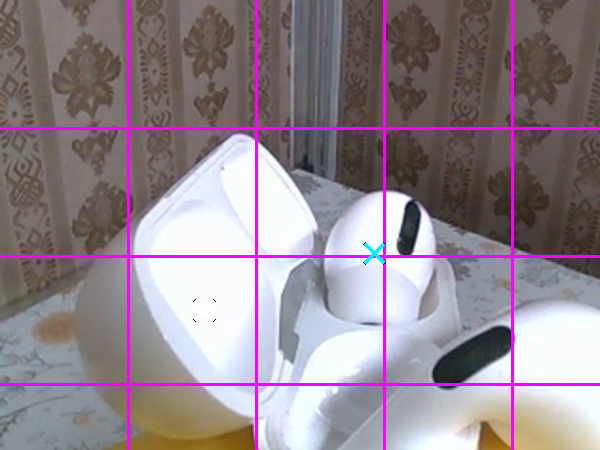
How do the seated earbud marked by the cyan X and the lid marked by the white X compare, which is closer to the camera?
lid
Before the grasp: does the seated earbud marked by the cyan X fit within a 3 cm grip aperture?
yes
